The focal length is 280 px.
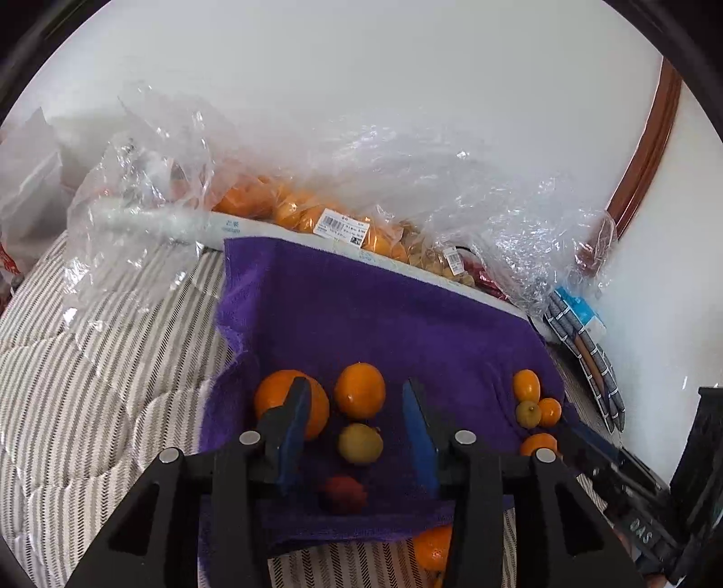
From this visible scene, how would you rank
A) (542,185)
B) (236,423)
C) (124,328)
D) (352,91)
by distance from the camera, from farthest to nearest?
(542,185), (352,91), (124,328), (236,423)

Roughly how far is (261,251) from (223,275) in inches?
1.96

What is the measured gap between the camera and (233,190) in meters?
0.260

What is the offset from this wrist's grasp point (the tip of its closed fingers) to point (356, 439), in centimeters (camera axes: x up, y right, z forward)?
(-3.3, 0.0, 0.9)

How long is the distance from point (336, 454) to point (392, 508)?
4.8cm

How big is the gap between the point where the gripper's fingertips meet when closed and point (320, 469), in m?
0.056

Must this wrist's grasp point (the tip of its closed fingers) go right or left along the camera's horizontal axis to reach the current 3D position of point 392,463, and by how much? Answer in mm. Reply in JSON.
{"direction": "right", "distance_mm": 22}

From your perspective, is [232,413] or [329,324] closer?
[232,413]

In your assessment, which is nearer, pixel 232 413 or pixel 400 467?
pixel 232 413

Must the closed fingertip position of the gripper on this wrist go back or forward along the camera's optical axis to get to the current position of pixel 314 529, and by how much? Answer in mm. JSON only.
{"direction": "back", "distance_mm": 43}

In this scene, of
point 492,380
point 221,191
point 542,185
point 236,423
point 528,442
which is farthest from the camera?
point 542,185

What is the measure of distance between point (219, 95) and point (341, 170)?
0.201 m

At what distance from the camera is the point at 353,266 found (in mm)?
240

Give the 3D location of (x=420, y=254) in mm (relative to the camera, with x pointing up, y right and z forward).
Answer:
(75, 79, 337)

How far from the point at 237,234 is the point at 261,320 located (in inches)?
4.02

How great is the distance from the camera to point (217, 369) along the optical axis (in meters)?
0.161

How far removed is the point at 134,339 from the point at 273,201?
0.220 metres

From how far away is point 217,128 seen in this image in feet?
0.647

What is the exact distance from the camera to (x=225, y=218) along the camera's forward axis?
0.220 metres

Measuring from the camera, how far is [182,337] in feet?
0.537

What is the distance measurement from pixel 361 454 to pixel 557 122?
53.6 cm

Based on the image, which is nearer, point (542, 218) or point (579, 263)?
point (579, 263)

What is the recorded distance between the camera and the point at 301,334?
19.8 cm

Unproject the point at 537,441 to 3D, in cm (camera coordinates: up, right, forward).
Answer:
(-10.7, 15.1, 17.9)

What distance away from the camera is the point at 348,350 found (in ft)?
0.686

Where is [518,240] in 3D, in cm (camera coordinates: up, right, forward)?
(10.9, 23.9, 35.2)

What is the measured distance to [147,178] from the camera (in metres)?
0.159
